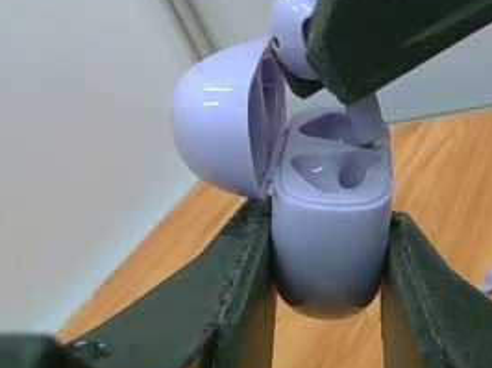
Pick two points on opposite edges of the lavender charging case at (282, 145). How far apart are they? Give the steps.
Actual size ≈ 4.8 cm
Endpoints: (216, 54), (380, 280)
Apparent size = √((380 - 216)² + (280 - 54)²) = 279 px
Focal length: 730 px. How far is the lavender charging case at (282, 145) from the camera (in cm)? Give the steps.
Depth = focal length × actual size / apparent size = 730 × 4.8 / 279 = 12.6 cm
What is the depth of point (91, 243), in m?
0.794
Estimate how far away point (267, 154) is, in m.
0.122
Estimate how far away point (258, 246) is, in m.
0.115
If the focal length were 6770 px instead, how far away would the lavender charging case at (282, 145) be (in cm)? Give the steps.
Depth = focal length × actual size / apparent size = 6770 × 4.8 / 279 = 116.5 cm
